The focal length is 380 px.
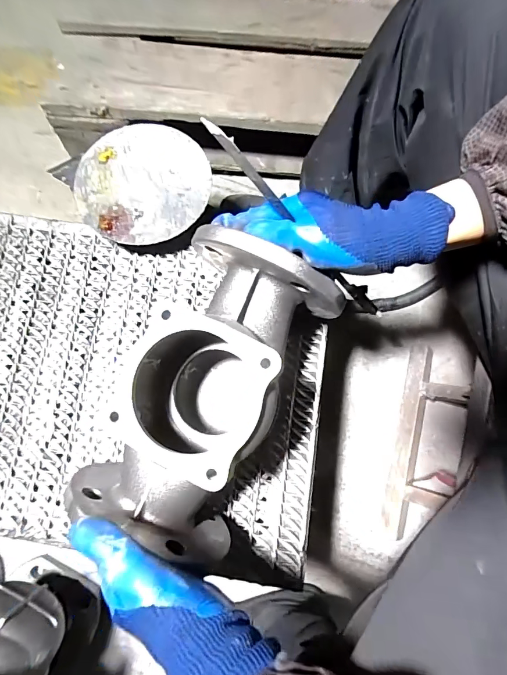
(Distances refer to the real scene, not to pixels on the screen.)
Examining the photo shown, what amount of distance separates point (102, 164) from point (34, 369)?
269 millimetres

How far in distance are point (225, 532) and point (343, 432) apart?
328 millimetres

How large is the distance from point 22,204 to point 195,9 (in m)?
0.491

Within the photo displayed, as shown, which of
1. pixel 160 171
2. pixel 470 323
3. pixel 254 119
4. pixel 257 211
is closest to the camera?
pixel 257 211

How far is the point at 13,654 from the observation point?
403mm

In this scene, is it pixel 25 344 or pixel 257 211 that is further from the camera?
pixel 25 344

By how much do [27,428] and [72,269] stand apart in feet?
0.673

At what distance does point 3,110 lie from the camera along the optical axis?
2.407 feet

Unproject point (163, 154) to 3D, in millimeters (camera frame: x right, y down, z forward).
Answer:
(-114, -232, 475)

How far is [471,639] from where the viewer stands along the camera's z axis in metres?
0.241

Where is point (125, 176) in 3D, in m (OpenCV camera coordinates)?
(-0.159, -0.200, 0.468)

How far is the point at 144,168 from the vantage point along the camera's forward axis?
0.471m

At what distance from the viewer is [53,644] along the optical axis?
0.439 meters

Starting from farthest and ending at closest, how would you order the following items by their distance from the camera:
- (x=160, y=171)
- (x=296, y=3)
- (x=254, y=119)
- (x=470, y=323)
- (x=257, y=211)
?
(x=296, y=3)
(x=254, y=119)
(x=160, y=171)
(x=470, y=323)
(x=257, y=211)

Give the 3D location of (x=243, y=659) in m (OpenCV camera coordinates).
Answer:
(-0.006, 0.187, 0.218)

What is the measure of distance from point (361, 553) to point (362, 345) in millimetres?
339

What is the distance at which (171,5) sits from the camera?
0.662 m

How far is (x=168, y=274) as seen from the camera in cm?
48.8

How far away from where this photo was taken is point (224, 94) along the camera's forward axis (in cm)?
61.2

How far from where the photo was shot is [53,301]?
18.99 inches

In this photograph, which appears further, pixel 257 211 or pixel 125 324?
pixel 125 324

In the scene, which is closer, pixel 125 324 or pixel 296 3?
pixel 125 324

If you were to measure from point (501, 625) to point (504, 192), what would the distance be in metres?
0.284
